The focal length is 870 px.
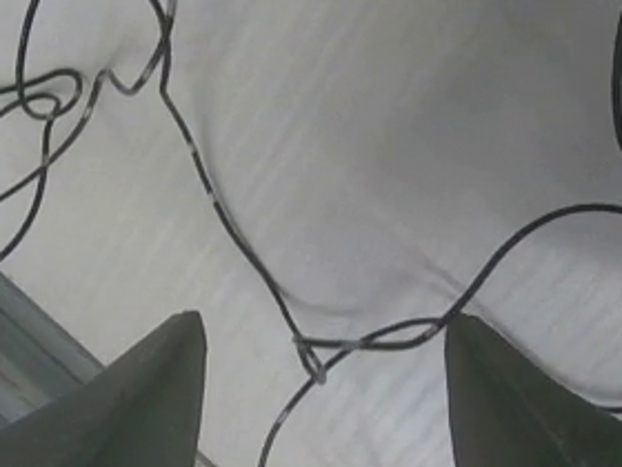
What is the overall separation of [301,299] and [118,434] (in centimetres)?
11.1

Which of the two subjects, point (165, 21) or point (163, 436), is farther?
point (165, 21)

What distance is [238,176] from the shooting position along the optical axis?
0.198 m

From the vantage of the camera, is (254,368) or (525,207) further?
(254,368)

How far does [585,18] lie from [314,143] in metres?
0.061

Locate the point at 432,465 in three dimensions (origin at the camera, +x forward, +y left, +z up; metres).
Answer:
(0.204, -0.029, -0.054)

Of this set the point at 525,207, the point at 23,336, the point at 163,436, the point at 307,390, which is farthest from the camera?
the point at 23,336

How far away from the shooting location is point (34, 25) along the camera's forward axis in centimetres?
20.7

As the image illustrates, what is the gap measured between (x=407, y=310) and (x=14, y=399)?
0.451ft

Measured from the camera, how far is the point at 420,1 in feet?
0.540

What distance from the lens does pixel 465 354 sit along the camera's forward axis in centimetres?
13.0

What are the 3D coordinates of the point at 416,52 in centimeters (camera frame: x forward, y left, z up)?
(16.9, -2.1, 3.5)

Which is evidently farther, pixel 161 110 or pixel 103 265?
pixel 103 265

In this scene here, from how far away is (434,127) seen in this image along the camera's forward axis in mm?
173

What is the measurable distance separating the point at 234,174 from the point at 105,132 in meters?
0.036

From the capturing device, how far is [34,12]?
0.206m

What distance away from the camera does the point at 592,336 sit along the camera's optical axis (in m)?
0.174

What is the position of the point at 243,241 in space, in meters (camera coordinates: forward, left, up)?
(0.204, 0.015, -0.001)

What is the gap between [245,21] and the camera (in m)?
0.183

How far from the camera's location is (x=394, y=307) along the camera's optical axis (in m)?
0.192

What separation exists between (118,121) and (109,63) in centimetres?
1.4

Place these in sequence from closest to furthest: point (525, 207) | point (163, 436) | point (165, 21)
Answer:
1. point (163, 436)
2. point (525, 207)
3. point (165, 21)

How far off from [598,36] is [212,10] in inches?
3.12
